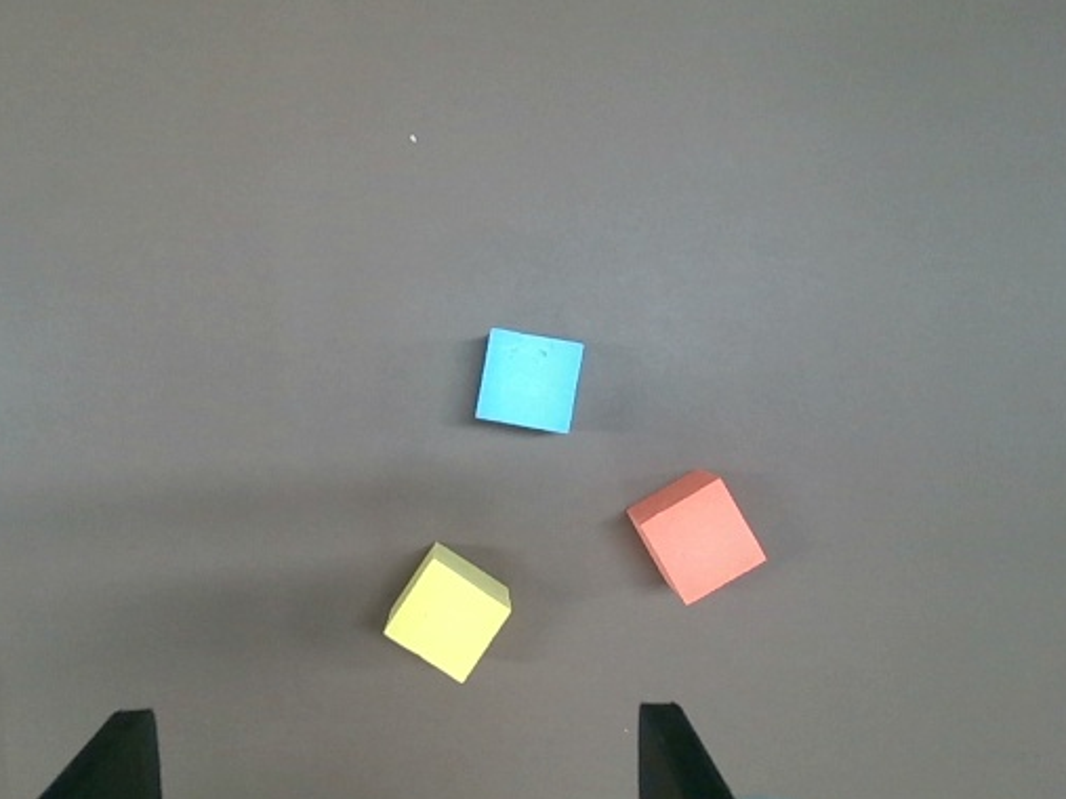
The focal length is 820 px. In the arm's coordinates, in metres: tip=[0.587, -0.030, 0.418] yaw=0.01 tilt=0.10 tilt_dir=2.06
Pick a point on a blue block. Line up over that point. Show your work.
Blue block: at (528, 383)
Where the gripper would land: (459, 488)
Offset right in the image: about 0.047 m
Offset up in the image: about 0.074 m
Image right, in the arm's axes = (cos(yaw), sin(yaw)) = (cos(0.01), sin(0.01)) = (1.000, 0.010)
Image up, in the arm's axes = (-sin(yaw), cos(yaw)) = (-0.010, 1.000)
Move = offset right * image right + offset up * image up = 0.047 * (1.000, 0.010) + 0.074 * (-0.010, 1.000) = (0.046, 0.074) m
New position = tip + move = (0.587, -0.030) + (0.046, 0.074) = (0.633, 0.044) m
Length of the move = sqrt(0.046^2 + 0.074^2) = 0.087 m
Lined up before the move (within 0.02 m)? 0.087 >= 0.02, so no
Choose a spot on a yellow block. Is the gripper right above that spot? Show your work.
Yellow block: at (455, 608)
Where the gripper would land: (459, 488)
Offset right in the image: about -0.002 m
Offset up in the image: about -0.072 m
Image right, in the arm's axes = (cos(yaw), sin(yaw)) = (cos(0.01), sin(0.01)) = (1.000, 0.010)
Image up, in the arm's axes = (-sin(yaw), cos(yaw)) = (-0.010, 1.000)
Move = offset right * image right + offset up * image up = -0.002 * (1.000, 0.010) + (-0.072) * (-0.010, 1.000) = (-0.001, -0.072) m
New position = tip + move = (0.587, -0.030) + (-0.001, -0.072) = (0.586, -0.102) m
Length of the move = sqrt((-0.001)^2 + (-0.072)^2) = 0.072 m
Lined up (within 0.02 m)? 0.072 >= 0.02, so no
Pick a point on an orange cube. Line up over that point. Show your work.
Orange cube: at (697, 537)
Where the gripper would land: (459, 488)
Offset right in the image: about 0.157 m
Offset up in the image: about -0.029 m
Image right, in the arm's axes = (cos(yaw), sin(yaw)) = (cos(0.01), sin(0.01)) = (1.000, 0.010)
Image up, in the arm's axes = (-sin(yaw), cos(yaw)) = (-0.010, 1.000)
Move = offset right * image right + offset up * image up = 0.157 * (1.000, 0.010) + (-0.029) * (-0.010, 1.000) = (0.157, -0.027) m
New position = tip + move = (0.587, -0.030) + (0.157, -0.027) = (0.744, -0.057) m
Length of the move = sqrt(0.157^2 + (-0.027)^2) = 0.159 m
Lined up before the move (within 0.02 m)? 0.159 >= 0.02, so no
